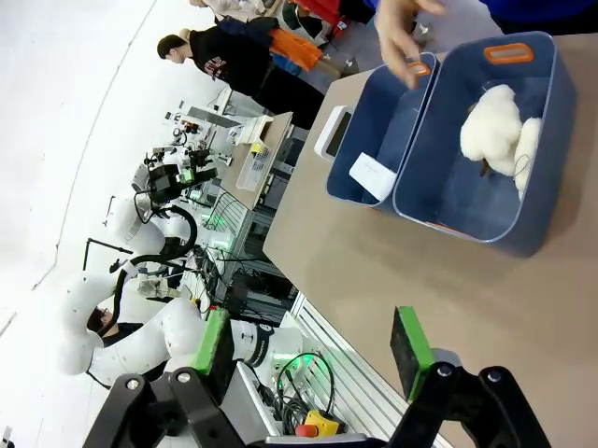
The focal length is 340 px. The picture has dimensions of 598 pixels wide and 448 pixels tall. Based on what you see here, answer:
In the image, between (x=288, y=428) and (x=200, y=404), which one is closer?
(x=200, y=404)

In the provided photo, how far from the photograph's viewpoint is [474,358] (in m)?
0.364

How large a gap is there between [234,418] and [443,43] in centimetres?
255.3

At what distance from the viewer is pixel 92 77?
3427 millimetres

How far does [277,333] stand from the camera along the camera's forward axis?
947 mm

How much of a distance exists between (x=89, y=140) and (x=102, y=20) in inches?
65.11

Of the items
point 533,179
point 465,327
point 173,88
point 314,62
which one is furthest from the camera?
point 173,88

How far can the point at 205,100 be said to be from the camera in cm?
402.3

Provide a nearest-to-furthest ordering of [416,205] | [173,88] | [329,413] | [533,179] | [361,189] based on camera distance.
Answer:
[533,179], [416,205], [361,189], [329,413], [173,88]

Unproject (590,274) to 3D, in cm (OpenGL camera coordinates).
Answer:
(31.1, -4.9, -26.4)

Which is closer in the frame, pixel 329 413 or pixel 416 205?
pixel 416 205

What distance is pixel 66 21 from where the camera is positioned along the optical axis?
3046 millimetres

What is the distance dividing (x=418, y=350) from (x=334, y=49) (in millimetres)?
4551

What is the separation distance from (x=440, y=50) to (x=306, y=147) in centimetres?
172.7

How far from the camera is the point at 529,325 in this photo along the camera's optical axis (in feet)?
1.035

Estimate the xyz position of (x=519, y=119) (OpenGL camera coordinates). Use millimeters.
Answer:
(266, 134, -338)

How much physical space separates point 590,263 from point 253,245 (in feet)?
7.803

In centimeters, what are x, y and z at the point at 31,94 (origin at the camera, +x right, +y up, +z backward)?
(-341.5, 171.2, -307.1)

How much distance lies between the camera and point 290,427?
2.784 feet

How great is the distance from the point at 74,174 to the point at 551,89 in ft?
15.002

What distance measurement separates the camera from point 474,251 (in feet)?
1.376

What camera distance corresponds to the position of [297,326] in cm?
103.9

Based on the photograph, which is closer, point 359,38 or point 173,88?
point 359,38
